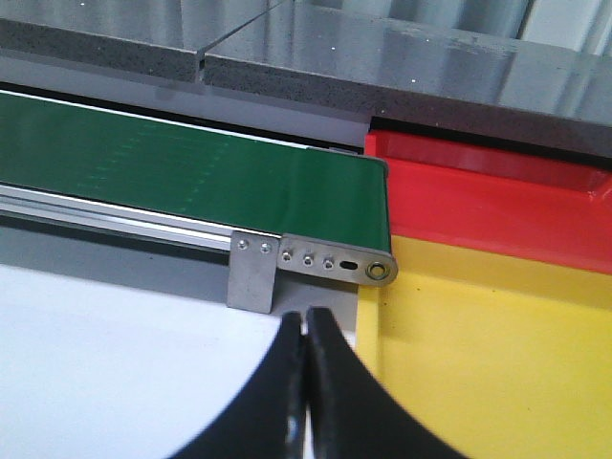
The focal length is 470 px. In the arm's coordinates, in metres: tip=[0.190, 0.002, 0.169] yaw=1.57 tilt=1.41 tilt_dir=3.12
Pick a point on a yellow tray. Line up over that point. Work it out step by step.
Yellow tray: at (490, 344)
Spot straight below the gripper: below the picture
Offset right in the picture: about 0.150 m
Offset up in the picture: about 0.175 m
Picture right, in the arm's axes = (cos(yaw), sin(yaw)) = (cos(1.57), sin(1.57)) = (0.001, 1.000)
Picture up, in the arm's axes = (-sin(yaw), cos(yaw)) = (-1.000, 0.001)
Move = offset right * picture right + offset up * picture up = 0.150 * (0.001, 1.000) + 0.175 * (-1.000, 0.001) = (-0.175, 0.150) m
New position = tip + move = (0.190, 0.002) + (-0.175, 0.150) = (0.015, 0.152) m
Length of the move = sqrt((-0.175)^2 + 0.150^2) = 0.230 m
Lined up already (within 0.02 m)? 0.230 >= 0.02, so no
